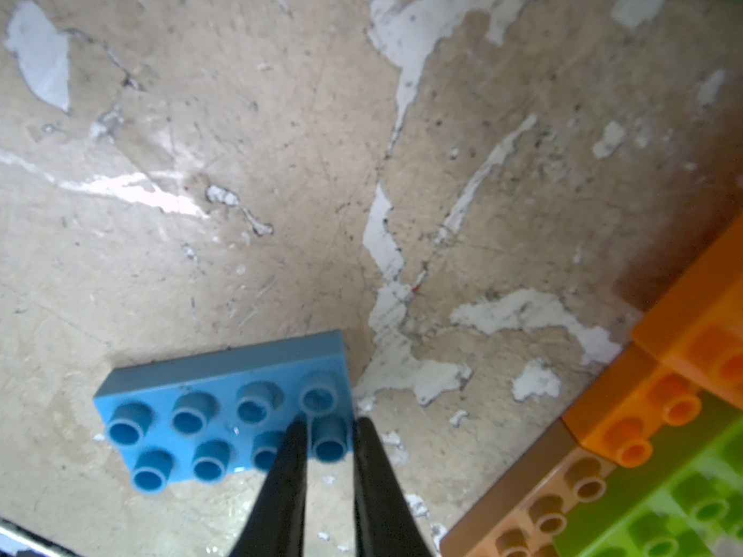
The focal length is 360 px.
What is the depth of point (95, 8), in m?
0.07
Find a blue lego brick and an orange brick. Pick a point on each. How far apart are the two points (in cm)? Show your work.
Blue lego brick: pixel (199, 415), depth ≈ 8.8 cm
Orange brick: pixel (639, 397), depth ≈ 9.6 cm
Offset across the image ≈ 11.4 cm
Depth offset = 9.6 - 8.8 = 0.8 cm
Total distance = sqrt(offset across the image^2 + depth offset^2) = sqrt(11.4^2 + 0.8^2) = 11.4 cm
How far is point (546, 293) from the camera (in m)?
0.10
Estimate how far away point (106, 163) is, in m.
0.08
